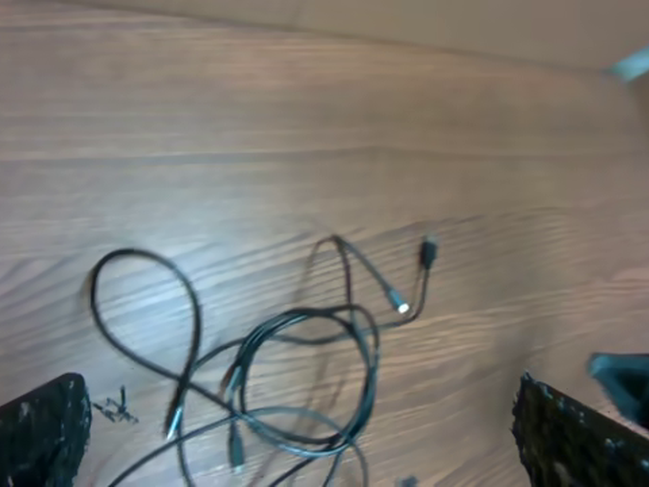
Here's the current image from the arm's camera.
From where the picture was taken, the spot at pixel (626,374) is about 40.2 centimeters away.
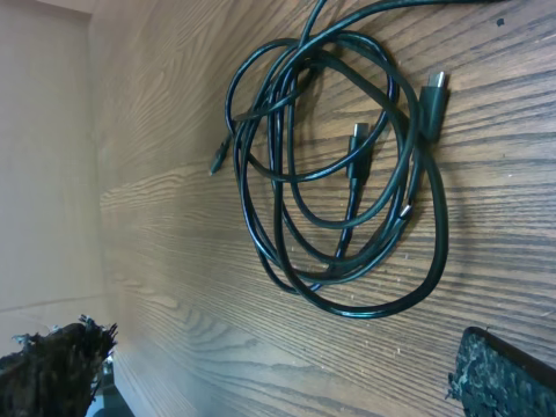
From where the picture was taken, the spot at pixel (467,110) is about 15.9 centimeters away.
